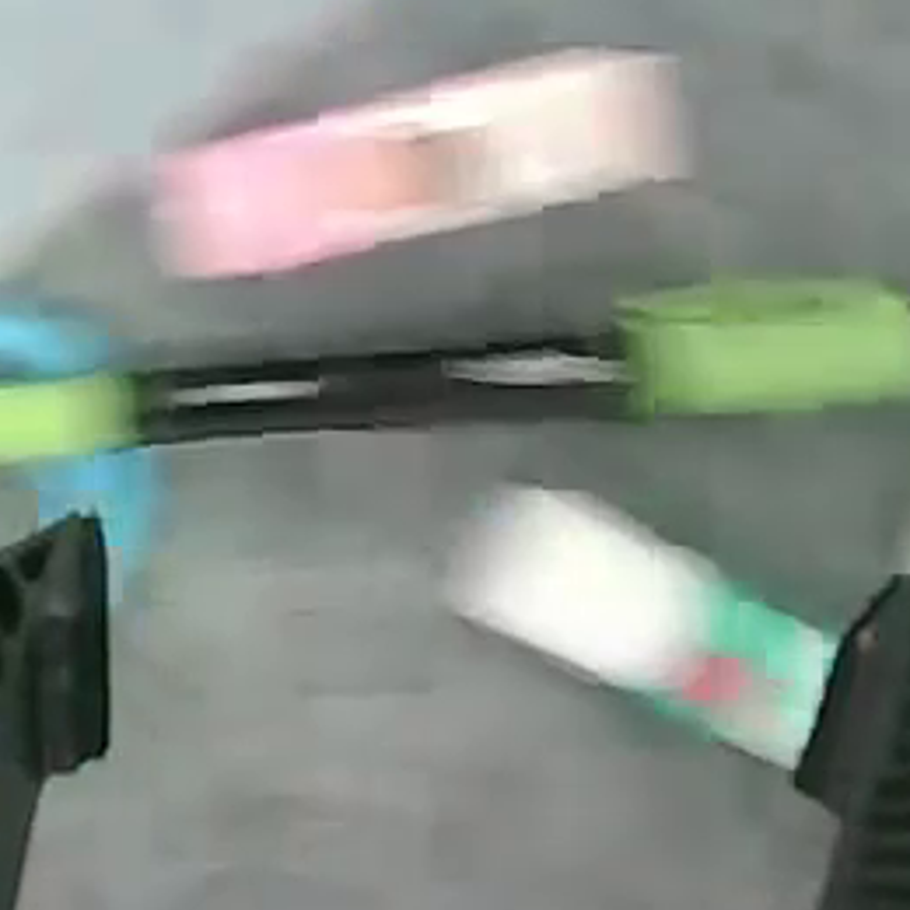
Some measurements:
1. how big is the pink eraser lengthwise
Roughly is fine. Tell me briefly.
Maybe 7 cm.
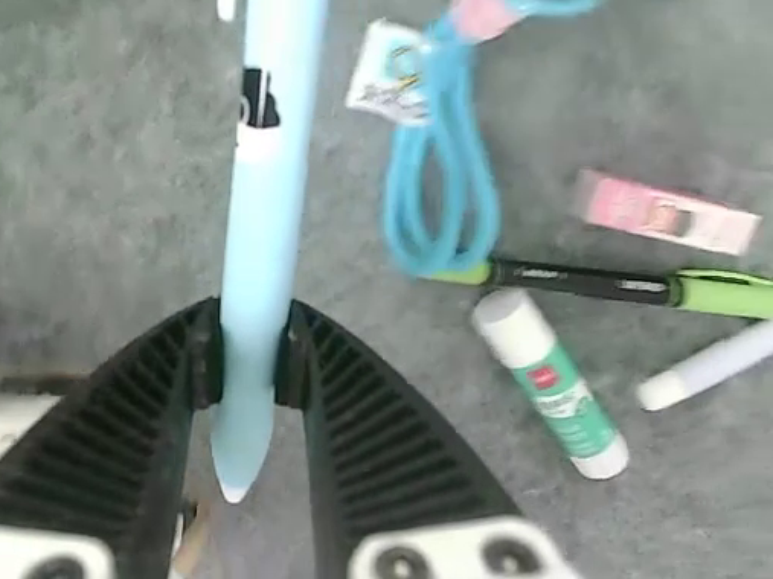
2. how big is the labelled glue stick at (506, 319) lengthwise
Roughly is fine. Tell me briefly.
Maybe 8 cm.
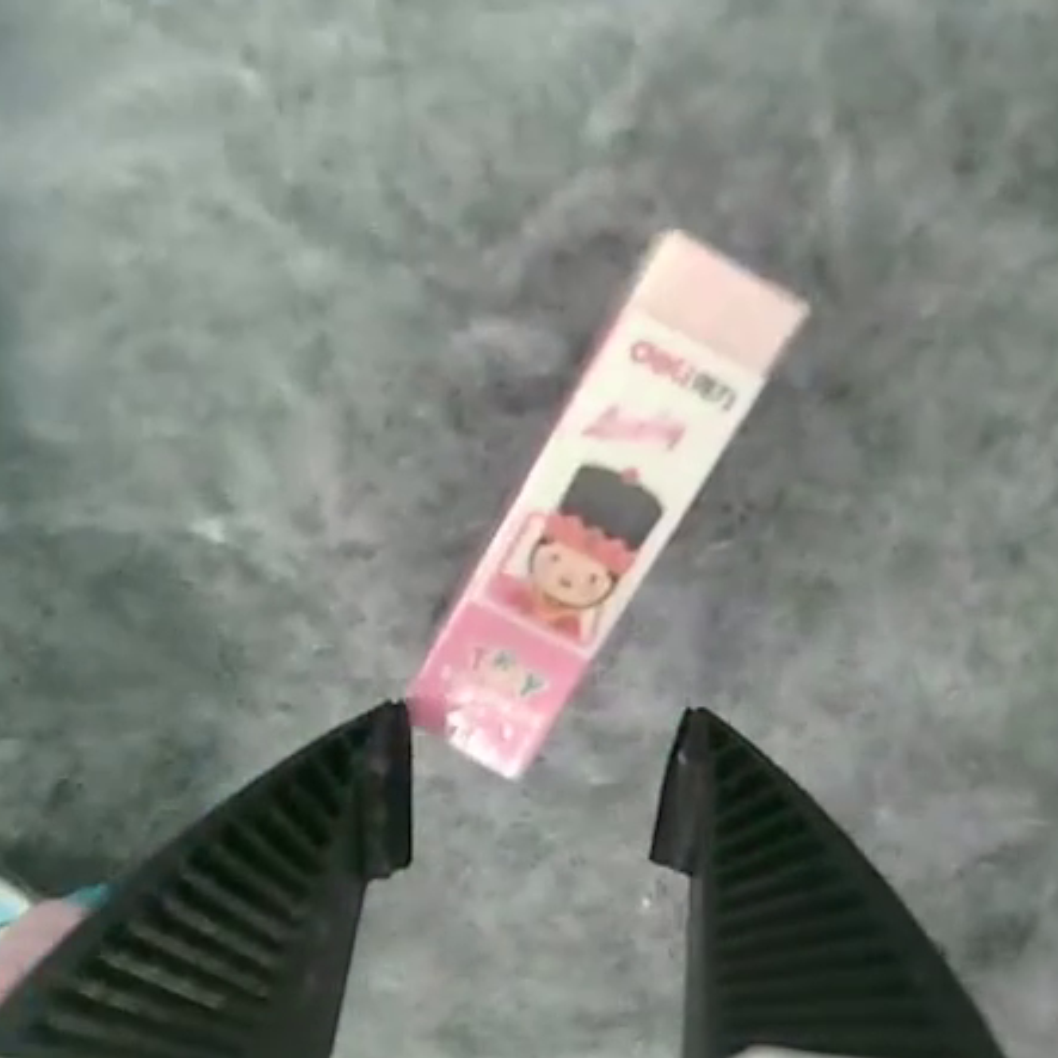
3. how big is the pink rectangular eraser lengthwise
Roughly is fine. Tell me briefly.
Maybe 6 cm.
